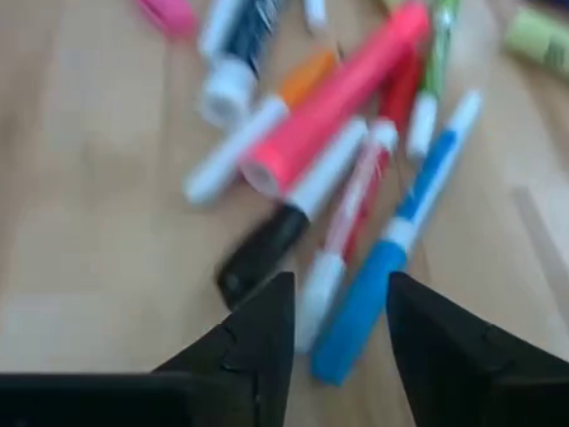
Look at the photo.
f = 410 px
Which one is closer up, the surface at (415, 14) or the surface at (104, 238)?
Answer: The surface at (104, 238).
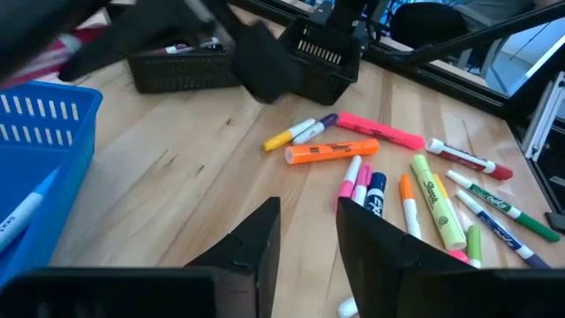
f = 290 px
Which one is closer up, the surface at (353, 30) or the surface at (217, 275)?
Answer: The surface at (217, 275).
